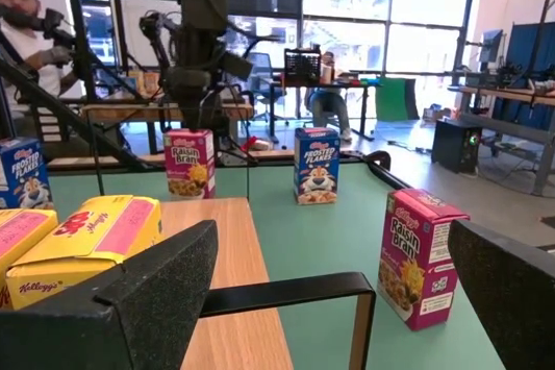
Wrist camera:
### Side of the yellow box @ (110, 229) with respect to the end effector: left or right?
left

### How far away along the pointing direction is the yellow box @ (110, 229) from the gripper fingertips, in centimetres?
4.1

